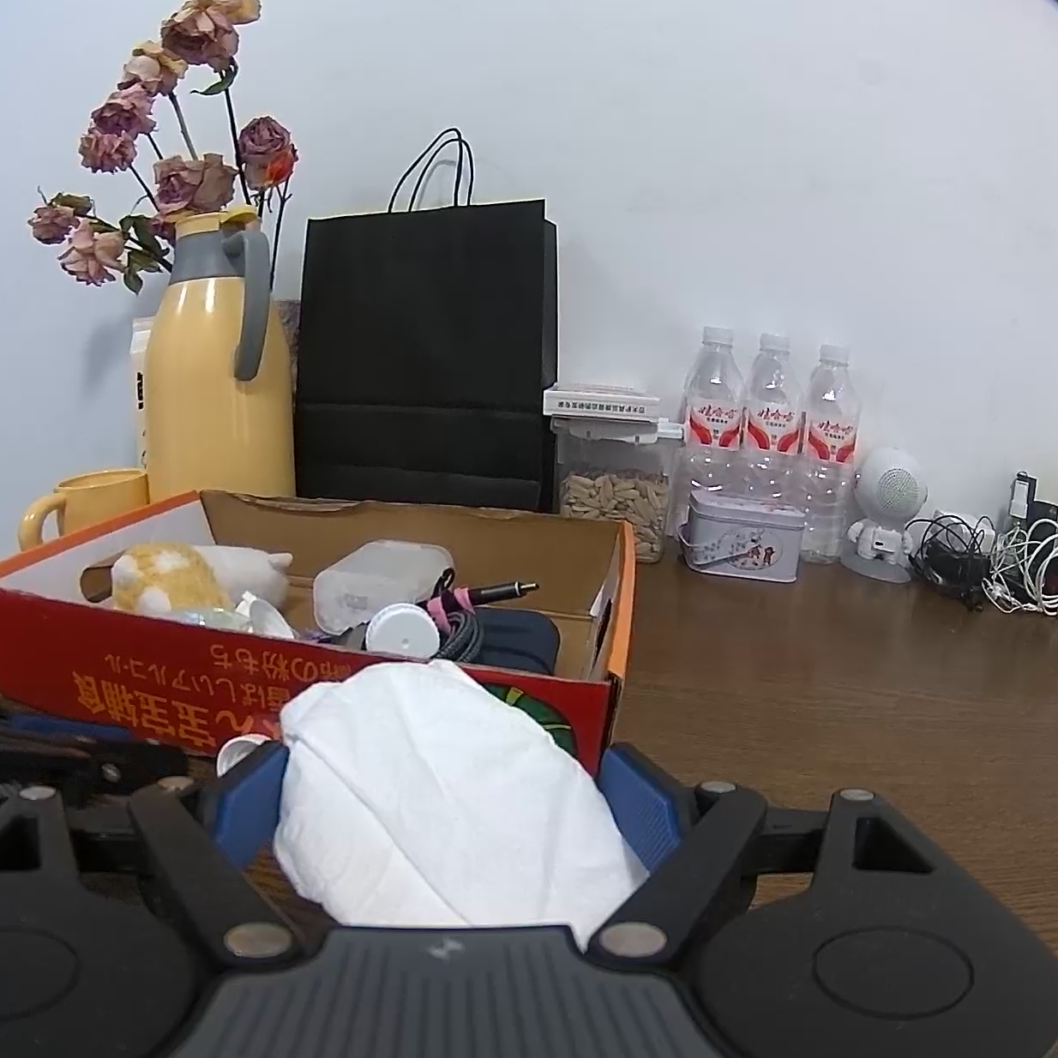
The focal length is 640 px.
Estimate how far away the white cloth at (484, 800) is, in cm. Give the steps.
True size ~ 6.6 cm
Edges: (284, 781), (609, 813)
Apparent size = sqrt((609 - 284)**2 + (813 - 781)**2) = 327 px
Depth = focal length * true size / apparent size = 640 * 6.6 / 327 = 12.9 cm
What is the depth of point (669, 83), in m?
0.49
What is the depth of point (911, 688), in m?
0.33
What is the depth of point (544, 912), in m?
0.10
